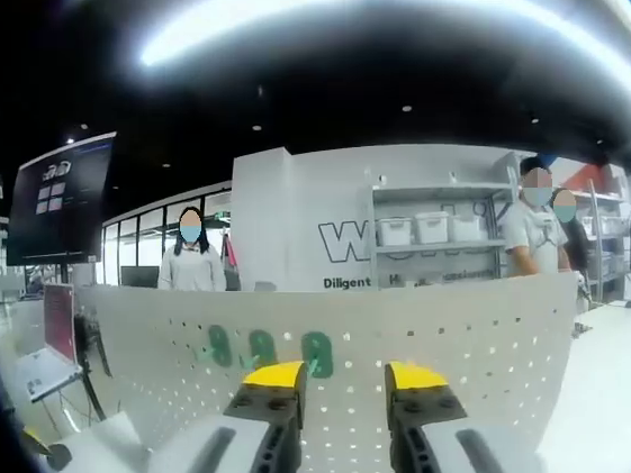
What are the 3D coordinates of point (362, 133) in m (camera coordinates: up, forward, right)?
(1.227, 2.577, 0.527)

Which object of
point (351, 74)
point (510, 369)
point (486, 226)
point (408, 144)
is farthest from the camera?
point (408, 144)

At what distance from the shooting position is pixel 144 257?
163.12 inches

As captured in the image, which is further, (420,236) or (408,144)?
(408,144)

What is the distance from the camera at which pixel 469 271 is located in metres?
2.222

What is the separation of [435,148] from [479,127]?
658 millimetres

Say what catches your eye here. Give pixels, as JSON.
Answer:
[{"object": "dark monitor", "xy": [63, 196]}, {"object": "person", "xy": [192, 266]}]

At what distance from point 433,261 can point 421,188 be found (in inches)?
33.02

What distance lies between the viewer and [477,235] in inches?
70.55

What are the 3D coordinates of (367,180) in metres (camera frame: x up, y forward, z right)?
(0.641, 2.593, 0.573)

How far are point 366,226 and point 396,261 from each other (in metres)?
0.520

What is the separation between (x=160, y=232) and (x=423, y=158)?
4844 millimetres

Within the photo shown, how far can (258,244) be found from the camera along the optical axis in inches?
107.23

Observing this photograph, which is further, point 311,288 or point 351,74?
point 311,288

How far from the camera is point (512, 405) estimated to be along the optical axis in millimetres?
128

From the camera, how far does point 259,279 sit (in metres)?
2.666

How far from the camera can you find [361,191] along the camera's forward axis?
267.6 cm

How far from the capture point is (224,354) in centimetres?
20.5
